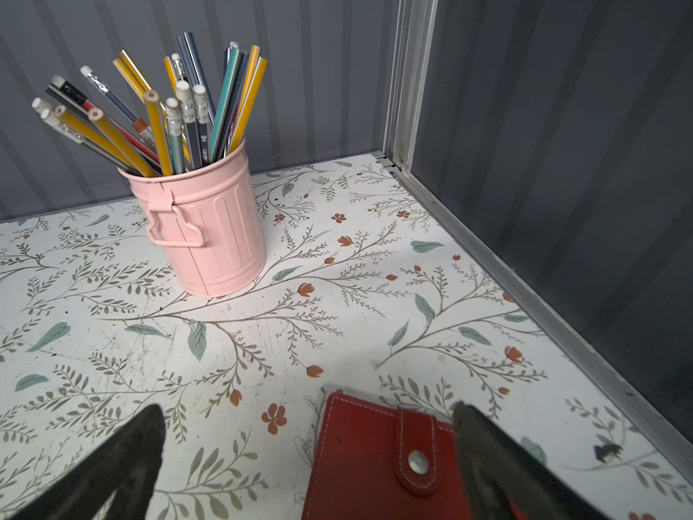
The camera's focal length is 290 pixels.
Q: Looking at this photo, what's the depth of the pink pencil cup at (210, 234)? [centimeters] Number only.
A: 21.5
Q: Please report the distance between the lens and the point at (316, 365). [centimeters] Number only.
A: 21.8
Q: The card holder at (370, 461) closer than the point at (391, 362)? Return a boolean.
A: true
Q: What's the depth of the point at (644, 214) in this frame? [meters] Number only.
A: 0.227
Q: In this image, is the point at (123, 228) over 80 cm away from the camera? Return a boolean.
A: false
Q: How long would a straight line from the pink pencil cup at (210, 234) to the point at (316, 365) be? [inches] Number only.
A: 4.8
